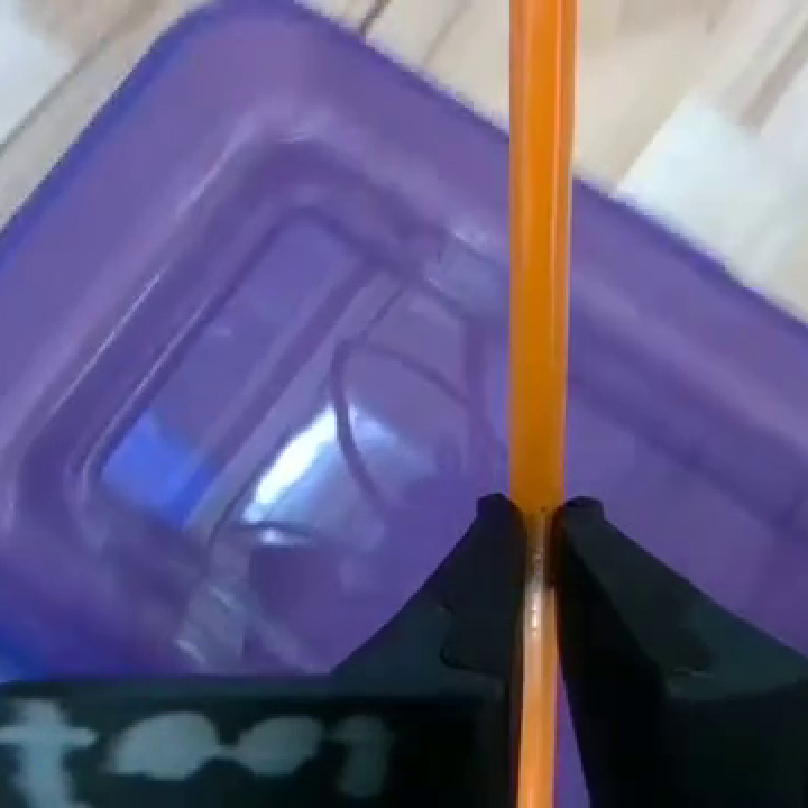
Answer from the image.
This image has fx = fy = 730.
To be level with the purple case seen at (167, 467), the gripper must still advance 5.6 centimeters.
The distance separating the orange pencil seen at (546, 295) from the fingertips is 3.8 centimeters.
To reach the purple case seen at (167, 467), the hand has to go left.
